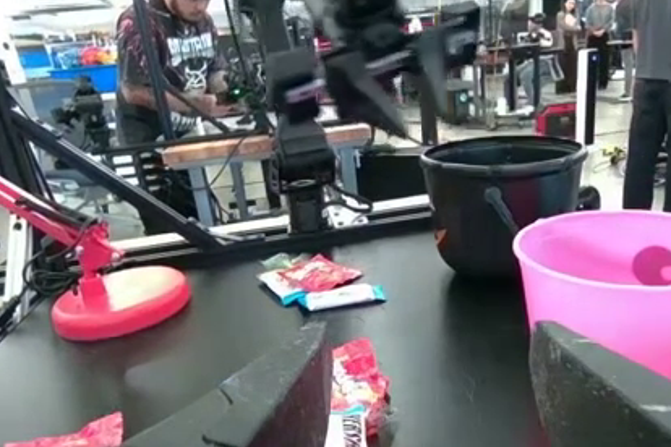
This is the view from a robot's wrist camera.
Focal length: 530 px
Question: With the black bucket near (x=503, y=178) as the goal, is the required motion of the pink bucket near (x=636, y=251) to the left or to the right in the image?
Answer: Left

Question: Can you tell me whether moving the gripper 100 millimeters forward would bring its fingertips beyond the pink bucket near (x=636, y=251)? Reply YES or NO.
Answer: NO

Question: Up or down: where is the pink bucket near (x=636, y=251) in the image relative to the black bucket near (x=503, y=178)?
Answer: Down

